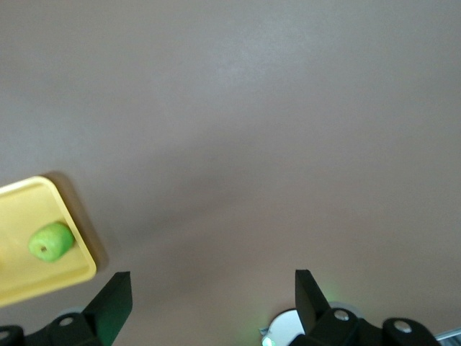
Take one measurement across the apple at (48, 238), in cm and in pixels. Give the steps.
Real size ≈ 7.3 cm
Opposite edges: (41, 228), (61, 256)
Size in the image = √((61 − 41)² + (256 − 228)²) = 34 px
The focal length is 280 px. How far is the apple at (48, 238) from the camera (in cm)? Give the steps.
Distance from the camera = focal length × real size / size in the image = 280 × 7.3 / 34 = 60.1 cm
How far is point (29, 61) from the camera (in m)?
0.54
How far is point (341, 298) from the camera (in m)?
0.71
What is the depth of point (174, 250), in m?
0.67
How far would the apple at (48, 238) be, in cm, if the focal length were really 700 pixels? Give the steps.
Distance from the camera = focal length × real size / size in the image = 700 × 7.3 / 34 = 150.3 cm
